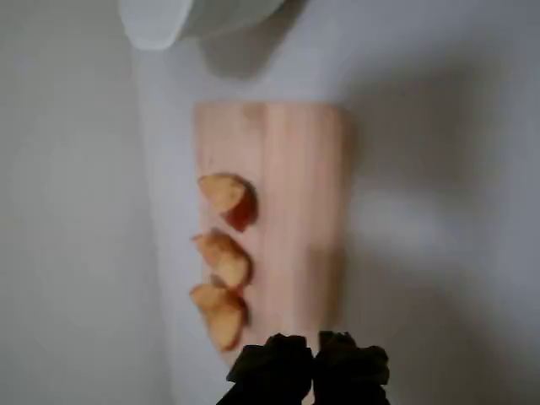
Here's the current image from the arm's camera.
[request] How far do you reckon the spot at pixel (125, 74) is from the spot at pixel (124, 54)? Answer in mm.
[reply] 15
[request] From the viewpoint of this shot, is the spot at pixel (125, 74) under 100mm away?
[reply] no
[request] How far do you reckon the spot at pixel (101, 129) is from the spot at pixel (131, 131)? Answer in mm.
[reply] 23
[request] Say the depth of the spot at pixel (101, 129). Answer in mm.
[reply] 239
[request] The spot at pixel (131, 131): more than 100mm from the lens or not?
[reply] yes
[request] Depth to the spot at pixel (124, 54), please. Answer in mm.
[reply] 233
